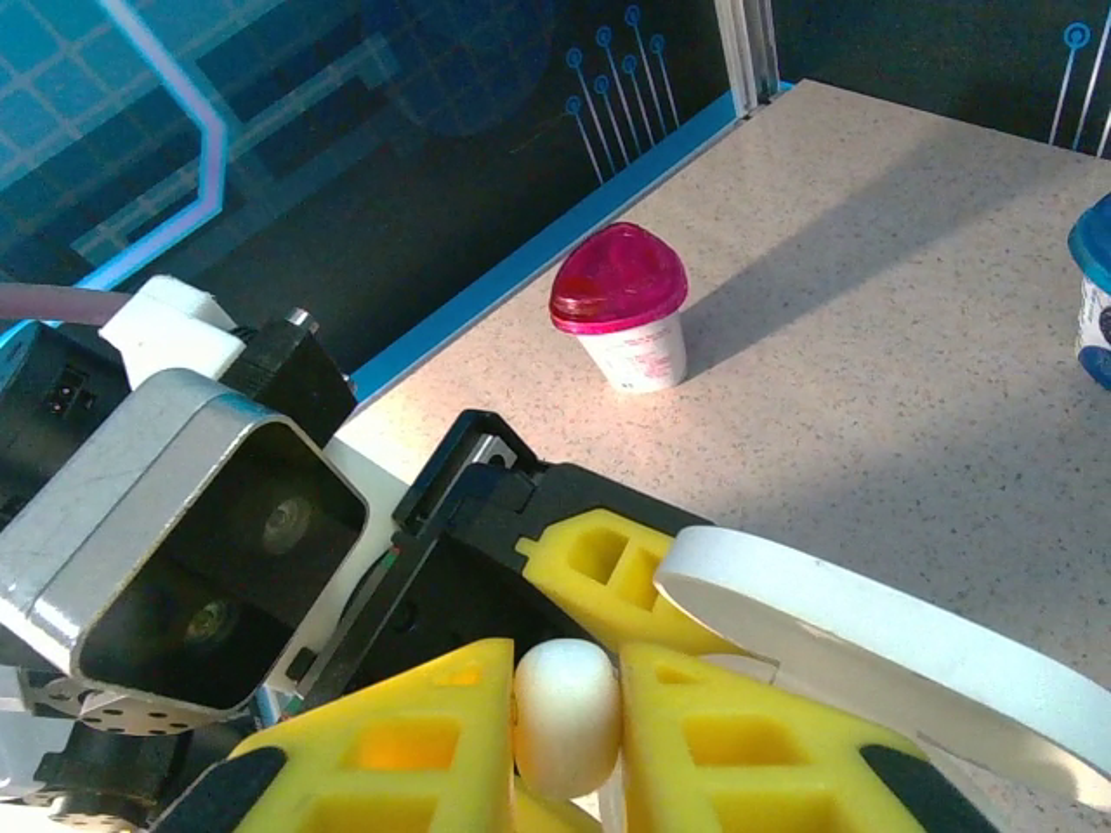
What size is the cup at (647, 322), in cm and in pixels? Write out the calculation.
True size ~ 11.9 cm
Opposite edges: (576, 249), (686, 362)
Size in pixels = sqrt((686 - 576)**2 + (362 - 249)**2) = 158 px
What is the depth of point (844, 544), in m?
0.416
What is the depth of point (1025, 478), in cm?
39.9
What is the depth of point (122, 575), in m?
0.083
